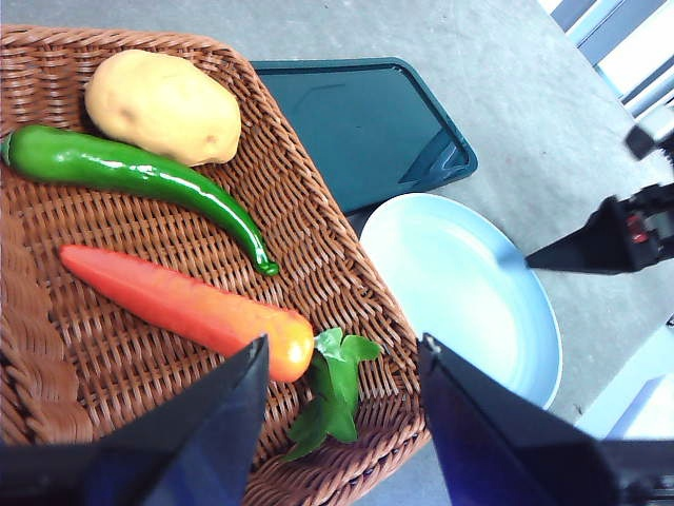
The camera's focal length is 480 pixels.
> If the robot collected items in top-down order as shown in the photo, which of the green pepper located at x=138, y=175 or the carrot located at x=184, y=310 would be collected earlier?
The green pepper
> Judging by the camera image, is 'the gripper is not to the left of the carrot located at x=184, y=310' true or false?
True
